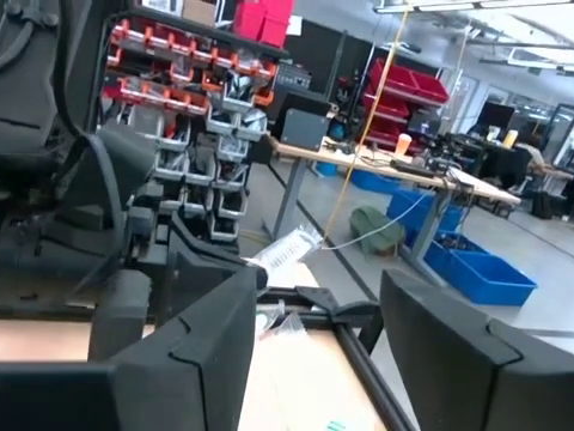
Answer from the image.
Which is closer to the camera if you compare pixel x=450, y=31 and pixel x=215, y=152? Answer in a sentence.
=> From the camera's viewpoint, the closer of pixel x=450, y=31 and pixel x=215, y=152 is pixel x=215, y=152.
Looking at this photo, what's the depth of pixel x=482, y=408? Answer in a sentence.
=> The distance between the lens and pixel x=482, y=408 is 0.06 meters.
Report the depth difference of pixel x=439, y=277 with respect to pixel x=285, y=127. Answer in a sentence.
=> The camera's distance to pixel x=439, y=277 is greater than its distance to pixel x=285, y=127 by 0.90 meters.
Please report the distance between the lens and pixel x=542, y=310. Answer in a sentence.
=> The range from the camera to pixel x=542, y=310 is 2.96 meters.
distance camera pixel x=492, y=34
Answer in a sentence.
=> Relative to the camera, pixel x=492, y=34 sits at a depth of 5.20 meters.
